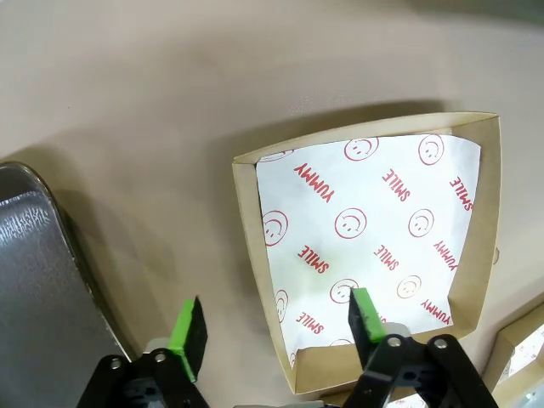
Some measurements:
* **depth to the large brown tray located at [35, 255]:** 14.9 cm
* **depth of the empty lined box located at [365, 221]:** 16.3 cm
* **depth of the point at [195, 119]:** 13.9 cm
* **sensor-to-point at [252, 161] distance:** 13.9 cm
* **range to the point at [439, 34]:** 13.3 cm
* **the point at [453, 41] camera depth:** 13.5 cm
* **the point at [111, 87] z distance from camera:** 12.9 cm
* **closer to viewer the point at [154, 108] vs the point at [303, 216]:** the point at [154, 108]
